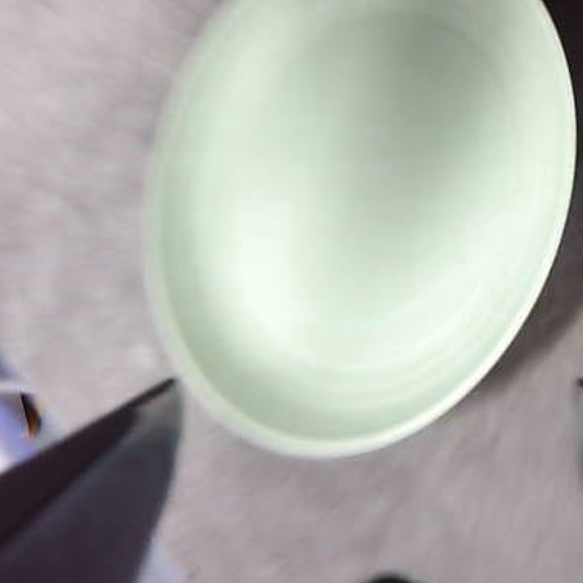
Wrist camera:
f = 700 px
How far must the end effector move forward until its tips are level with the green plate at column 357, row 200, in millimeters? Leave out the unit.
160

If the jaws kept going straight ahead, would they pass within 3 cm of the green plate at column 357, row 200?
yes

